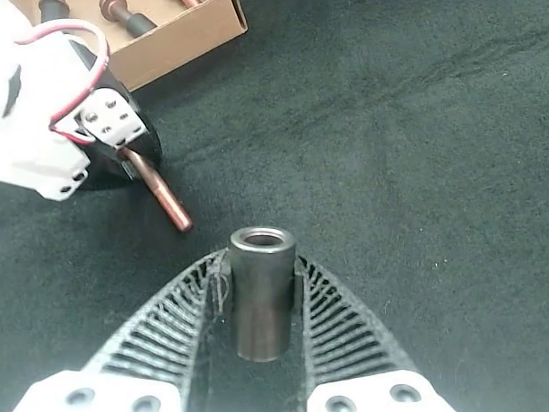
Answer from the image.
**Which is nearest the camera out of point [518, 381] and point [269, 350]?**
Point [269, 350].

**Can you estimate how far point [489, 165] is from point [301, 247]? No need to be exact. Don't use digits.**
Eleven centimetres.

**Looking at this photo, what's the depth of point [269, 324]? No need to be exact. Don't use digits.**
Twelve centimetres.

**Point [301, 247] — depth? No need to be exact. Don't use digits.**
Twenty-four centimetres.

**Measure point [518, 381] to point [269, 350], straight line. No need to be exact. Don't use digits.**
Fourteen centimetres.

